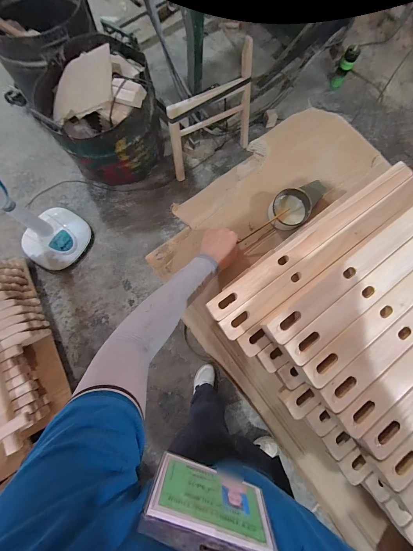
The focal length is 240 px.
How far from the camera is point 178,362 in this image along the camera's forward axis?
1253 millimetres

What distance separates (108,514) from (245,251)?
46.8 centimetres

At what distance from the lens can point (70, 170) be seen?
142.8cm

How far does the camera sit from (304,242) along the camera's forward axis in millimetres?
381

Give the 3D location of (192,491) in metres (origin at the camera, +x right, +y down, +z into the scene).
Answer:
(-0.012, 0.177, 0.193)

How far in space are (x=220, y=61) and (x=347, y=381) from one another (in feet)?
7.263

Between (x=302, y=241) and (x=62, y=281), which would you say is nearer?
(x=302, y=241)

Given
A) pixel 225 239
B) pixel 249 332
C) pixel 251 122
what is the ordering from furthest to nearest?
pixel 251 122 > pixel 225 239 > pixel 249 332

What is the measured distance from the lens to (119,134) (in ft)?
3.661

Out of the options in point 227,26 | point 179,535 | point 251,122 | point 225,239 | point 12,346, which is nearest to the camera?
point 179,535

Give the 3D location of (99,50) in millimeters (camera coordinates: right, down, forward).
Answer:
(-489, -1033, 1086)

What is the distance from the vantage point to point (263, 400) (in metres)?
0.477

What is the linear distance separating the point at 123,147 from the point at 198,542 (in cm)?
135.7

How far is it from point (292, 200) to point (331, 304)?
0.997 ft

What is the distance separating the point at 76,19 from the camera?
1.217 metres

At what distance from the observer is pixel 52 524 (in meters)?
0.128

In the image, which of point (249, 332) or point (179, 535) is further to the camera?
point (249, 332)

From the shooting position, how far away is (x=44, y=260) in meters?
1.265

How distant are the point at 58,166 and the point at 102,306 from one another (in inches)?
34.94

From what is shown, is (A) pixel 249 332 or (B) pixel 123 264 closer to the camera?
(A) pixel 249 332

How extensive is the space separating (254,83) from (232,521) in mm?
1873

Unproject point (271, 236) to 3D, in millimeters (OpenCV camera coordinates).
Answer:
(152, -92, 553)

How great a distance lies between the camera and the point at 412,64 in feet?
5.161
